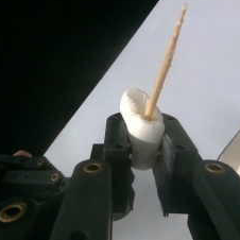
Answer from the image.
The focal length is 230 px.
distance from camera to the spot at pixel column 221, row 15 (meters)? 0.293 m.
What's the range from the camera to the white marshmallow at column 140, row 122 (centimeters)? 9.1 cm.
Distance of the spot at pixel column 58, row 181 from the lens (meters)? 0.153 m.
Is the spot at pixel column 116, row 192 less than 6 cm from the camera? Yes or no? No.
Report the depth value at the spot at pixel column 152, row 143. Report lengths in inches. 3.5 in.
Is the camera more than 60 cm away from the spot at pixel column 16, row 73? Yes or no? Yes.
